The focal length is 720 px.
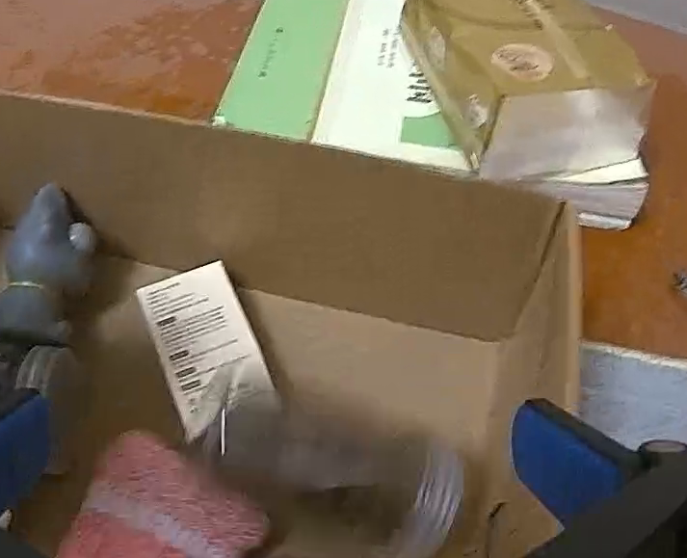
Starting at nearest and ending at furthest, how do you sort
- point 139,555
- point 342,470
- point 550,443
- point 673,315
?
point 550,443 < point 139,555 < point 342,470 < point 673,315

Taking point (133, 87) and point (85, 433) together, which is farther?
point (133, 87)

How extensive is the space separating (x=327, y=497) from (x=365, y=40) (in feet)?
0.894

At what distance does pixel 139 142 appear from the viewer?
0.269m

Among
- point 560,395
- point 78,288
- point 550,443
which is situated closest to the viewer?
point 550,443

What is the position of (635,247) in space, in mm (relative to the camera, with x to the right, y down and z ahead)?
(160, -16, 370)

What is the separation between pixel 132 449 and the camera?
0.866 feet

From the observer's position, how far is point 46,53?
440 millimetres

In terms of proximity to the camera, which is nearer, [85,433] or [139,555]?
[139,555]

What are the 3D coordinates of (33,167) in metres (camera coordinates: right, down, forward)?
(-0.139, -0.049, 0.299)

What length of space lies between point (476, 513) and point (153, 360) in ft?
0.516

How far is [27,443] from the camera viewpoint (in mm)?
113

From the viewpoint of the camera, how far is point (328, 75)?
401 mm

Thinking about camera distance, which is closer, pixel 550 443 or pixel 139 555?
pixel 550 443

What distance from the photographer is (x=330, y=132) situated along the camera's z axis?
37.6 centimetres

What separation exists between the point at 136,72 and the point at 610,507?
42.1cm

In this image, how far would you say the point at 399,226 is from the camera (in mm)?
276

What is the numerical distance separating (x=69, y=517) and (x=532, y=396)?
0.629 ft

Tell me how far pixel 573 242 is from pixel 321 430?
130 mm

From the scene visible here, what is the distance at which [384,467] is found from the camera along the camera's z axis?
283 millimetres

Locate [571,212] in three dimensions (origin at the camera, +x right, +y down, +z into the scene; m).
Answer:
(0.079, -0.022, 0.239)

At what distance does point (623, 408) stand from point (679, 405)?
3.0cm

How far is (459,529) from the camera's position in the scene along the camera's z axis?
28.3 centimetres
